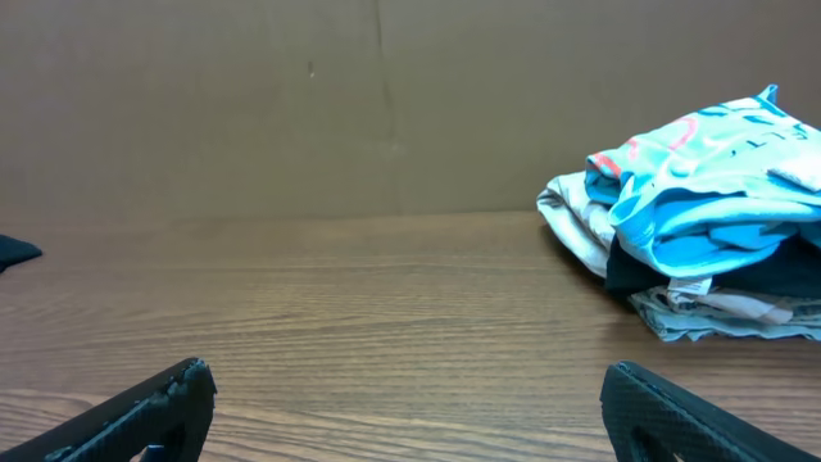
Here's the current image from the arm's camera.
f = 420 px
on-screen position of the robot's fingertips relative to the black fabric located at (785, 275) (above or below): Below
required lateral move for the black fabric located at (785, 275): Right
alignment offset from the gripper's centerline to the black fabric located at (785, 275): Right by 0.264m, down by 0.078m
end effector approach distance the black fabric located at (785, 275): 0.179m
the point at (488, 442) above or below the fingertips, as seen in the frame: Below
